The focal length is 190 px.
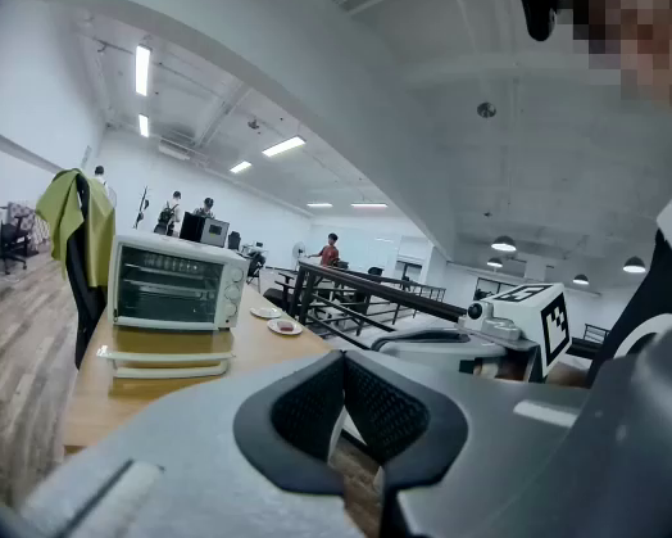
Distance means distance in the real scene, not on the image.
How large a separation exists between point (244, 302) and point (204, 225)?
250.5cm

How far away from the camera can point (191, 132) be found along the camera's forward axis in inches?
141.26

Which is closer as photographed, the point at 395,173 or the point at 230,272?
the point at 230,272

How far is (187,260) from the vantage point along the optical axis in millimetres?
537

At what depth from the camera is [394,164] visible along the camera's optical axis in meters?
2.187

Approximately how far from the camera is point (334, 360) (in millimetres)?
94

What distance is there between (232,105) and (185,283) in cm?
402.4

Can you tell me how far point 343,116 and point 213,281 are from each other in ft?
5.641

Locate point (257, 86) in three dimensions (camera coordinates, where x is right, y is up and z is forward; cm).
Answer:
(-59.2, 132.5, 103.1)

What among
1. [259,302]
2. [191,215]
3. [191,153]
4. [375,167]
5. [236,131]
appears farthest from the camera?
[191,153]

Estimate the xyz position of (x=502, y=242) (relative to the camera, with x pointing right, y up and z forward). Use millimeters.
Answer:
(3525, 535, 3326)

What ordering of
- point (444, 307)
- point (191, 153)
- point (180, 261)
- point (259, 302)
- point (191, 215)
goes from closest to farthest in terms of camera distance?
point (180, 261), point (444, 307), point (259, 302), point (191, 215), point (191, 153)

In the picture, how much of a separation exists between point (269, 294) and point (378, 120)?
2429mm

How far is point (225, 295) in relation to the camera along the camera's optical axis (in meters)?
0.621

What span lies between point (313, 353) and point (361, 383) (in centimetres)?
67.2

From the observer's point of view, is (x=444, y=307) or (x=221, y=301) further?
(x=444, y=307)

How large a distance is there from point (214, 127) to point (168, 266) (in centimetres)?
486.4

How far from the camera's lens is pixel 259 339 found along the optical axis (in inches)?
27.22

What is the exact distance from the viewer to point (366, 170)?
2095 millimetres

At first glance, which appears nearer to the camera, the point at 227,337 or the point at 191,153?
the point at 227,337

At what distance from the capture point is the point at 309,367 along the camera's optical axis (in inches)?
3.28

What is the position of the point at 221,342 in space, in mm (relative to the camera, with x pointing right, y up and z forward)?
(-383, -247, 581)

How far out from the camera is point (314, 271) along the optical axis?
5.182 ft
